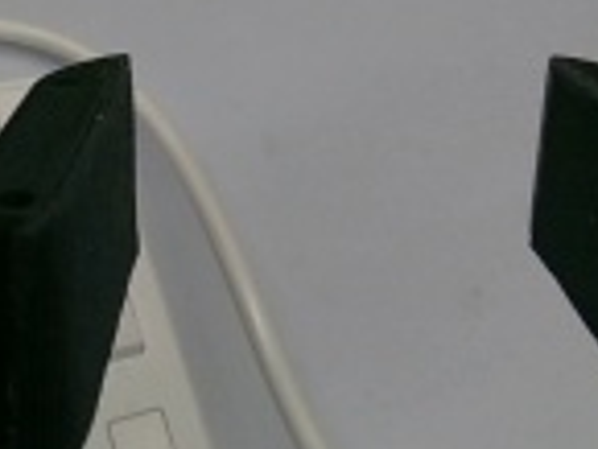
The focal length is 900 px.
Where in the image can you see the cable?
(237, 261)

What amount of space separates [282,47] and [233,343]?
116 millimetres

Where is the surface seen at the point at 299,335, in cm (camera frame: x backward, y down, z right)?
(-26.7, 3.2, 0.0)

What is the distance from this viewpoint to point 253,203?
0.941ft

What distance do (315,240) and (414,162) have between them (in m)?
0.050

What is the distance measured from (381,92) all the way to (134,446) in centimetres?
16.1

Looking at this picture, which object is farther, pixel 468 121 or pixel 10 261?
pixel 468 121

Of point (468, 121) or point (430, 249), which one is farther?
point (468, 121)

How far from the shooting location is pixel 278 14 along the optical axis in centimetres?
33.0

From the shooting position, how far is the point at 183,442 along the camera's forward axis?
22.1cm

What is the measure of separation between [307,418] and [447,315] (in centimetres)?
7.2

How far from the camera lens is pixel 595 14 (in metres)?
0.372

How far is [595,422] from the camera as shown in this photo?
0.277 meters

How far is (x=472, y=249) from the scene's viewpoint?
0.975 feet

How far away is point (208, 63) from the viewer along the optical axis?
310 millimetres

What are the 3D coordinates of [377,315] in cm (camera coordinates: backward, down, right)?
(-27.7, 2.7, 2.4)

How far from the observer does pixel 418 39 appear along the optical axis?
13.41 inches

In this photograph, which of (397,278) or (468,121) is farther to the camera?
(468,121)
